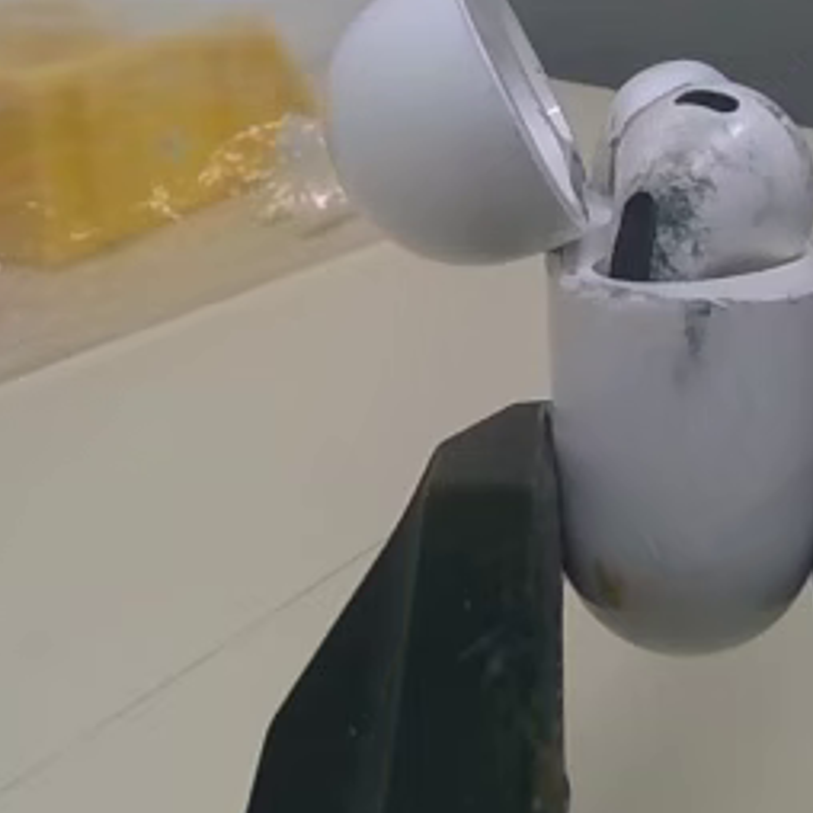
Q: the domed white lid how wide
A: 0.6 inches
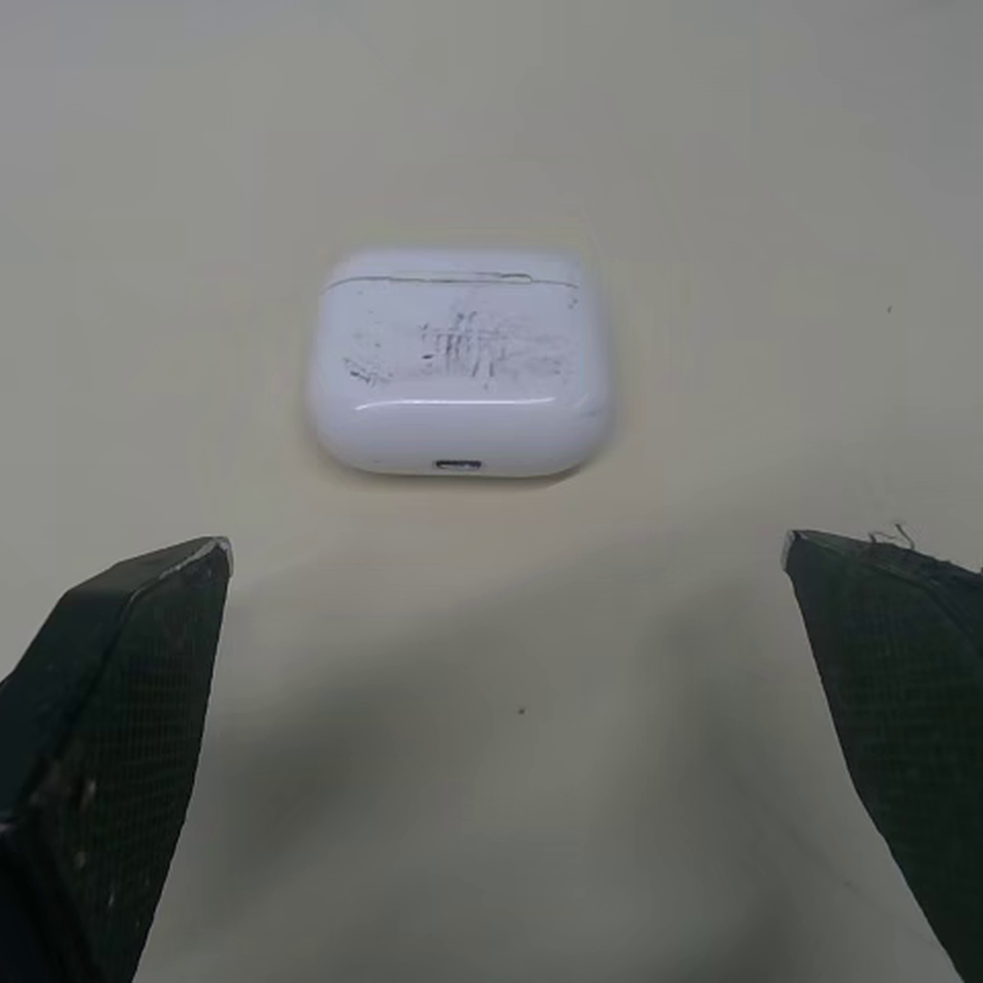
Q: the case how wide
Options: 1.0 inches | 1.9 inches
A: 1.9 inches
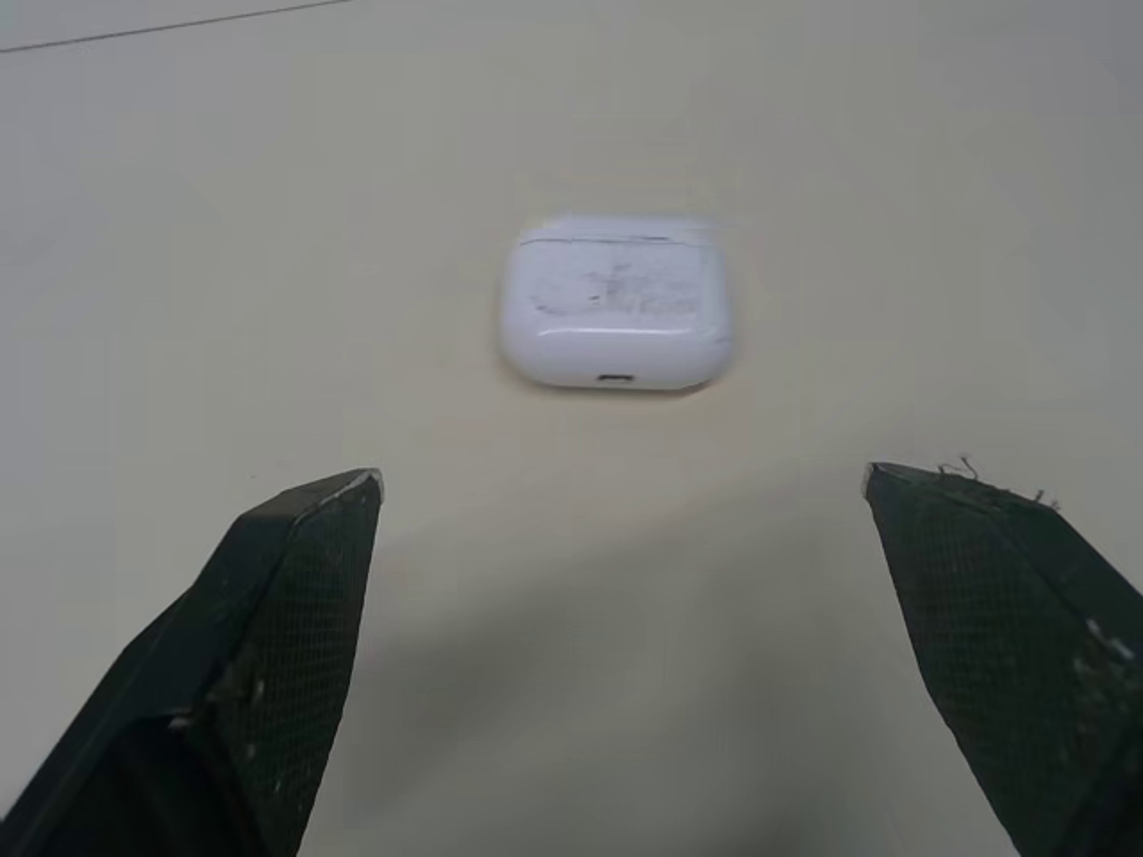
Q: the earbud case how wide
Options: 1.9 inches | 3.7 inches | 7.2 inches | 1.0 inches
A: 1.9 inches
